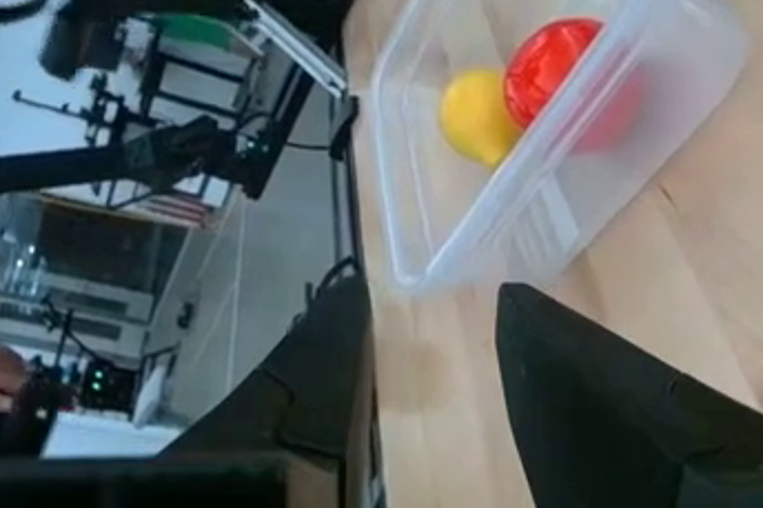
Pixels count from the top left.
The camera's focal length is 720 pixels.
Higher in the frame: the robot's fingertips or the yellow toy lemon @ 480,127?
the yellow toy lemon @ 480,127
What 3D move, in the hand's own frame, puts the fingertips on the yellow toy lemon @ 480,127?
5.1 centimeters to the right, 4.0 centimeters down, 24.6 centimeters forward
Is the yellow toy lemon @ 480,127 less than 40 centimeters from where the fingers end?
yes
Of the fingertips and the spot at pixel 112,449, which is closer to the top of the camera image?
the fingertips
